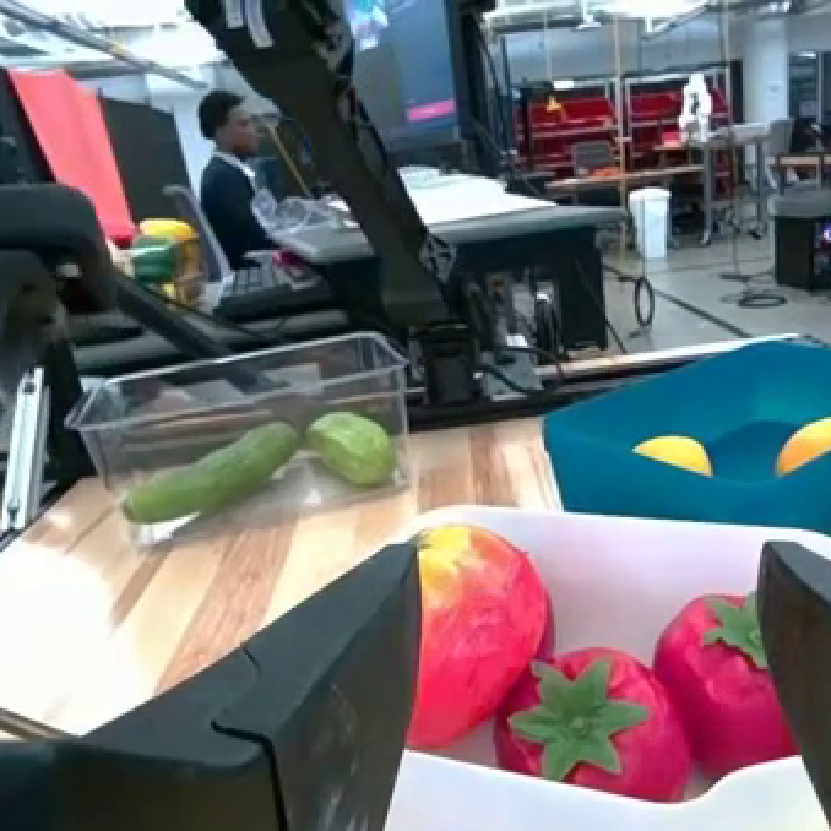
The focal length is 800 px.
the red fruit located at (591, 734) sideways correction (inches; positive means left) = -0.6
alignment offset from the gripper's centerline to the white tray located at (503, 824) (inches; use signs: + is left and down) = [0.5, 5.9]
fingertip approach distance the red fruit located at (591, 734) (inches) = 4.7
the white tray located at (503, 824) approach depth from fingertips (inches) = 4.0
